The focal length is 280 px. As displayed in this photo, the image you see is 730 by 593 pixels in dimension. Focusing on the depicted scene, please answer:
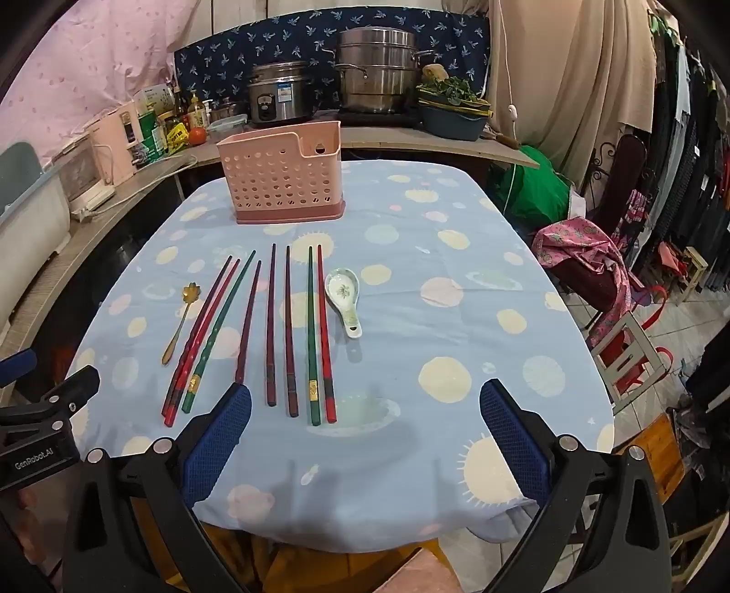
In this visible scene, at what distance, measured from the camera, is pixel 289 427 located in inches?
8.26

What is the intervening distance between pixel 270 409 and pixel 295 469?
0.06 m

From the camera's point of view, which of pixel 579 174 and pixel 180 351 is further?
pixel 579 174

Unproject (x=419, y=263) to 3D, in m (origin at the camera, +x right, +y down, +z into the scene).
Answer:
(0.065, -0.053, 0.344)

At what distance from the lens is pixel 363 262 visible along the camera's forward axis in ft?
1.14

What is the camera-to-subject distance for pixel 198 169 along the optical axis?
2.452 feet

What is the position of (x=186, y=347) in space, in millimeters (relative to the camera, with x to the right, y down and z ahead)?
(-196, 44, 260)

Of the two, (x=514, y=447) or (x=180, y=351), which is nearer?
(x=514, y=447)

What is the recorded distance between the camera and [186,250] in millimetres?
386

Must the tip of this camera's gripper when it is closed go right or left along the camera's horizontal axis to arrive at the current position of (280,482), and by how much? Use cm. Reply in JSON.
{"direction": "left", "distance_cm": 6.6}

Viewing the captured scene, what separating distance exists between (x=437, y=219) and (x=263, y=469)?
40.2 centimetres

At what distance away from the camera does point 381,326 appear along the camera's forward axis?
11.01 inches

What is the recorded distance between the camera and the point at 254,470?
0.18 m

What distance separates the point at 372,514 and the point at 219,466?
0.14 meters

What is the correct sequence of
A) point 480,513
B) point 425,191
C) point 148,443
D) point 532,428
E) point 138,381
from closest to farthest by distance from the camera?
point 532,428 → point 480,513 → point 148,443 → point 138,381 → point 425,191

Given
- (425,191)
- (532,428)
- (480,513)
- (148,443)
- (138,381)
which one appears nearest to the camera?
(532,428)

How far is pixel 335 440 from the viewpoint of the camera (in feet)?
0.66

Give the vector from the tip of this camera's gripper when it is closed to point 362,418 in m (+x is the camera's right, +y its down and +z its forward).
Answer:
(-0.005, 0.054, 0.086)

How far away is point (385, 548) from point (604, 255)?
111.7 centimetres

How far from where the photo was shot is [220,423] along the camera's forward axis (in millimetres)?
84

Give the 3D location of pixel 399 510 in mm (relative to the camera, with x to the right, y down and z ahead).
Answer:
(23, 145, 163)

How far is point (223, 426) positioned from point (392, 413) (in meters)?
0.16

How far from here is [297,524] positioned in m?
0.15

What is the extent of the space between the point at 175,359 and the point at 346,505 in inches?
8.89

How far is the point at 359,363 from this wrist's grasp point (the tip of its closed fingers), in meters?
0.12

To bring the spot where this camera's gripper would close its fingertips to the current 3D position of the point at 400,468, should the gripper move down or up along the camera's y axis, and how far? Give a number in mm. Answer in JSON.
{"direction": "down", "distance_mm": 84}

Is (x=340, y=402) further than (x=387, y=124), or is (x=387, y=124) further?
(x=387, y=124)
